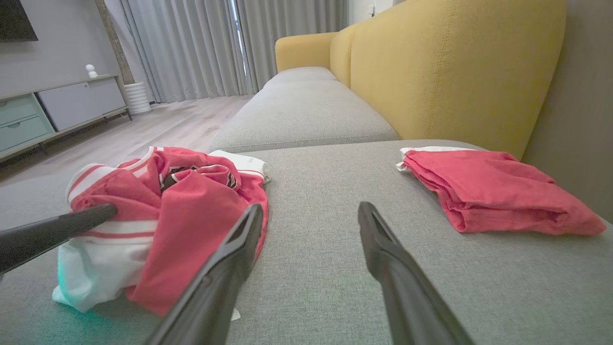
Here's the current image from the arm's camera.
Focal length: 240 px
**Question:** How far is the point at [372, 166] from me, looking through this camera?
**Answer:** 36.7 cm.

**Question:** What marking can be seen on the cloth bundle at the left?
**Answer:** It has white stripes running across the red fabric.

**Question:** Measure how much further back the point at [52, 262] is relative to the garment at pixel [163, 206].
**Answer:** 6.4 cm.

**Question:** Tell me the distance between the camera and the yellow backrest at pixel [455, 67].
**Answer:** 51.2 cm.

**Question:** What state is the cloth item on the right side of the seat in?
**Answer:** Neatly folded

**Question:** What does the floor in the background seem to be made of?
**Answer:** It seems to be made of wood or wood-look planks.

